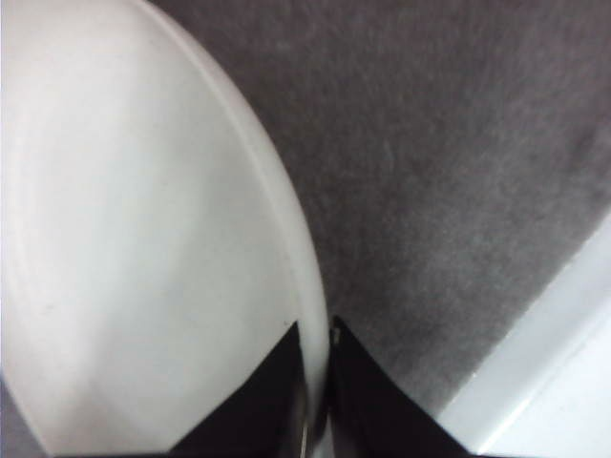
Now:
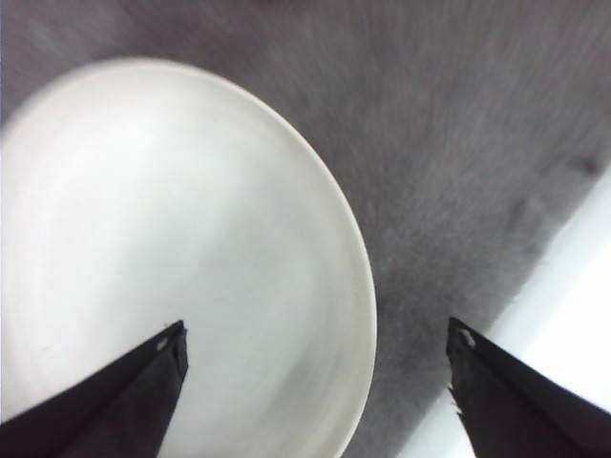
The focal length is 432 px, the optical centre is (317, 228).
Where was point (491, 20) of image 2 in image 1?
out of view
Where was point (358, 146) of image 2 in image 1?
[371, 72]
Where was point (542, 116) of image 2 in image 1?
out of view
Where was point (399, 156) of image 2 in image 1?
[424, 82]
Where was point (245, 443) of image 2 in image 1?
hidden
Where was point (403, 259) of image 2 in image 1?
[431, 212]
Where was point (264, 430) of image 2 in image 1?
hidden
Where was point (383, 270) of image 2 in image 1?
[406, 226]
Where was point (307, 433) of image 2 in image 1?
hidden
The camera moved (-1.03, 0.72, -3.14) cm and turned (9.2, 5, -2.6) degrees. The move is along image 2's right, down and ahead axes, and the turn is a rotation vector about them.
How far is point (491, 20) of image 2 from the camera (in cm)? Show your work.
In image 1: out of view, so can't triangulate
Estimated depth ≈ 16.4 cm
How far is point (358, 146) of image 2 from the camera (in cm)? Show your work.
In image 1: (371, 72)
Lens distortion: small
Without the rotation = (371, 72) rotated by (-9.2, -5, 2.6) degrees = (337, 149)
Parallax in x = 337 - 358 = -21 px
Pixels from centre = 337 - 317 = 20 px
Depth = (focal length * move right - pixels from centre * move ahead) / parallax = (432 * (-1.03) - 20 * (-3.14)) / (-21) = (-444.96 - (-62.8)) / (-21) = -382.16 / (-21) = 18.2 cm
